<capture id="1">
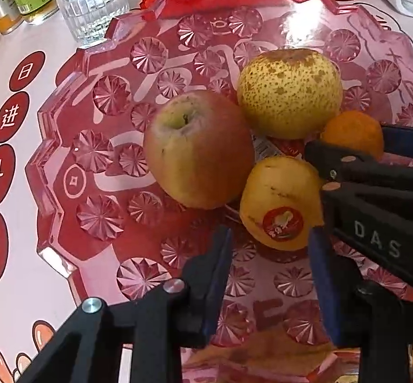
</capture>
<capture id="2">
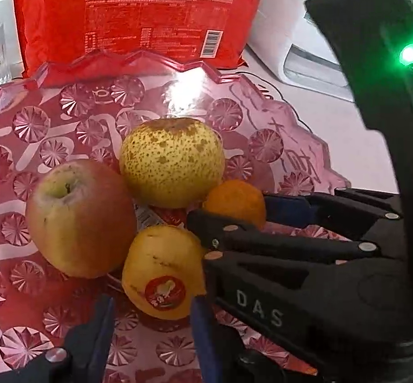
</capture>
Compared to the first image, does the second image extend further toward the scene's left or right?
right
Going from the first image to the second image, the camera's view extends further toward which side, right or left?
right
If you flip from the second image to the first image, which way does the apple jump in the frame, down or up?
up
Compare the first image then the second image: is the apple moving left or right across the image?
left
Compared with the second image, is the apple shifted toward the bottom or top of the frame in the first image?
top
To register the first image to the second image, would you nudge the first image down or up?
down
